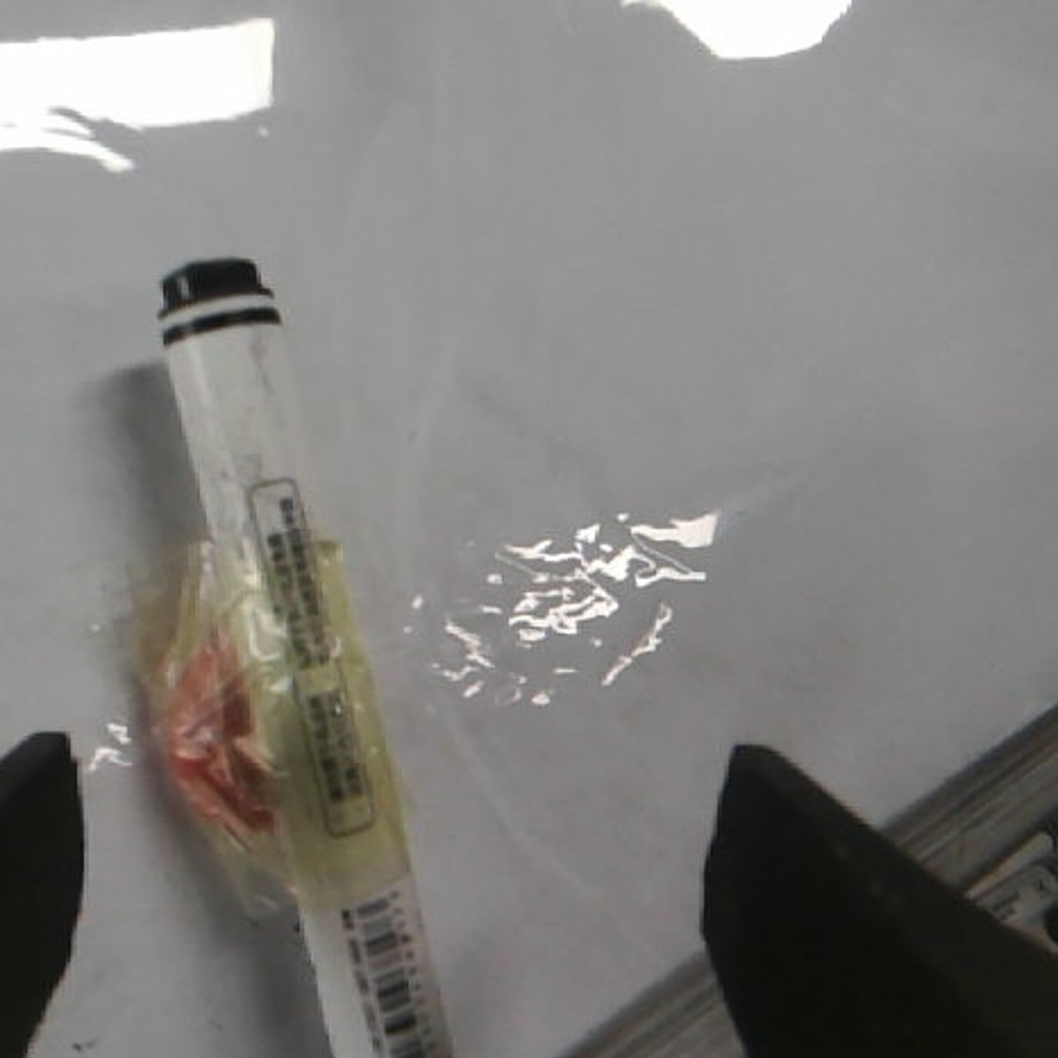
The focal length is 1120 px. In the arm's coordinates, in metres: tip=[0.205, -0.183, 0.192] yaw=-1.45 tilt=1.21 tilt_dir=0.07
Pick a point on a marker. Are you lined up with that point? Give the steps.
Marker: pixel (287, 684)
Going straight down, the gripper lands at: (362, 943)
Offset right in the picture ≈ -0.014 m
Offset up in the picture ≈ 0.021 m
Picture right, in the arm's axes = (cos(yaw), sin(yaw)) = (cos(-1.45), sin(-1.45)) = (0.121, -0.993)
Picture up, in the arm's axes = (-sin(yaw), cos(yaw)) = (0.993, 0.121)
Move = offset right × picture right + offset up × picture up = -0.014 × (0.121, -0.993) + 0.021 × (0.993, 0.121) = (0.019, 0.016) m
Goal = tip + move = (0.205, -0.183) + (0.019, 0.016) = (0.224, -0.167) m
Distance to move = √(0.019² + 0.016²) = 0.025 m
Lined up (within 0.02 m)? 0.025 ≥ 0.02, so no
